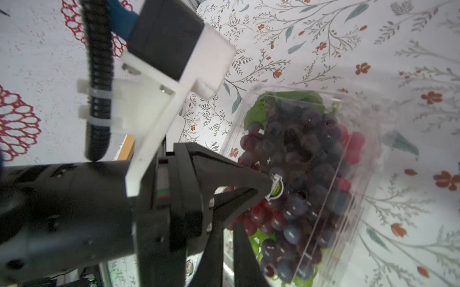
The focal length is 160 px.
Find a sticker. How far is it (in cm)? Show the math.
Pixel: (277, 185)
Endpoints: (273, 199), (279, 175)
Apparent span = √((279 − 273)² + (199 − 175)²) = 25 px
Actual span ≈ 2.2 cm
Depth = focal length × actual span ÷ apparent span = 160 × 2.2 ÷ 25 = 14.1 cm
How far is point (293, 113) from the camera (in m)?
0.166
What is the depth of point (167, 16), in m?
0.069
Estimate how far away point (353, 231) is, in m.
0.175
